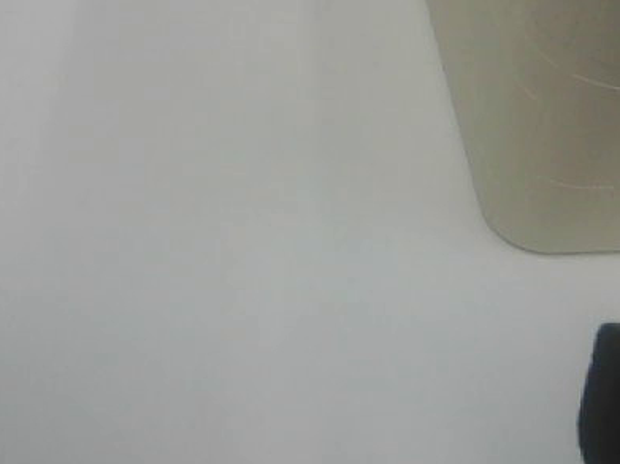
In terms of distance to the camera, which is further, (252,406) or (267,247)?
(267,247)

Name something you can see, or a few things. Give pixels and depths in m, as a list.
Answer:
- beige bin (589, 106): 0.325 m
- table (130, 138): 0.466 m

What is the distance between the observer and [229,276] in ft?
1.352

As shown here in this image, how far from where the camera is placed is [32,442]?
0.359 metres

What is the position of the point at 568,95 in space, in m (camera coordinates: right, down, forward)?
(0.105, -0.056, 0.326)

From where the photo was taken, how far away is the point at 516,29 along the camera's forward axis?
33.6 centimetres

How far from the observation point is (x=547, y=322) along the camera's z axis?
402mm

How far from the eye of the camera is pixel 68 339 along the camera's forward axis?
0.389 m

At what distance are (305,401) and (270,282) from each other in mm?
66

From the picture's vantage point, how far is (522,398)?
379 mm

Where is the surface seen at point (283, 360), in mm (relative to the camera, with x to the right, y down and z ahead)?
(-13, 61, 386)

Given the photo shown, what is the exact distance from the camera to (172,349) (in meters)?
0.387

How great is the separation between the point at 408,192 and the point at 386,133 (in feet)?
0.150

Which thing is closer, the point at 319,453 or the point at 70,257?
the point at 319,453

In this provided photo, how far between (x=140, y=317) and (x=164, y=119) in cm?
13.6

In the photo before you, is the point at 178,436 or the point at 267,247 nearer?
the point at 178,436

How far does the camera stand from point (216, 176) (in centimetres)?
45.1

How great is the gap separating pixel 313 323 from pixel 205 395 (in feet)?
0.207
